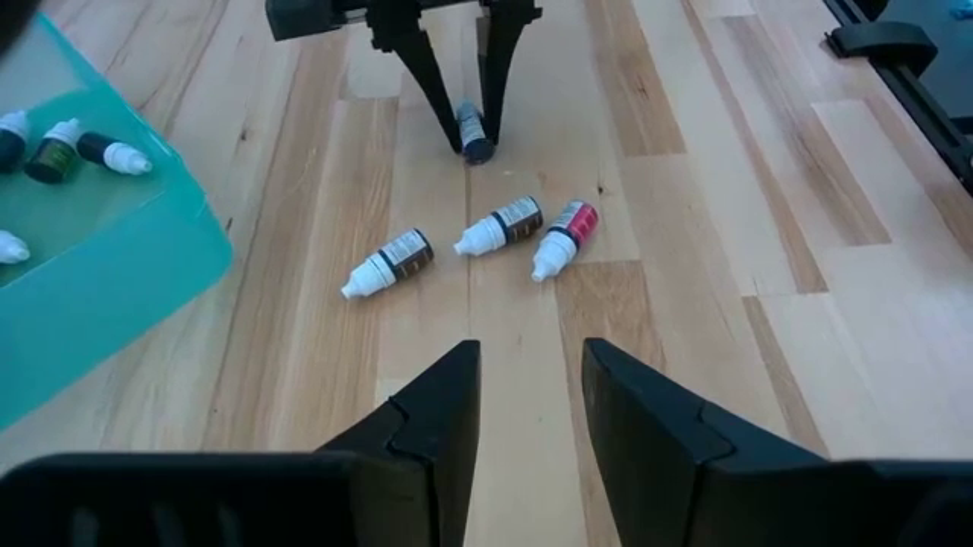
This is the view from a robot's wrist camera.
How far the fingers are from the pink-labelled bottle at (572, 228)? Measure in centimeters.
roughly 14.6cm

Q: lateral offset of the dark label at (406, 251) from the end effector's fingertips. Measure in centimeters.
left 5.2cm

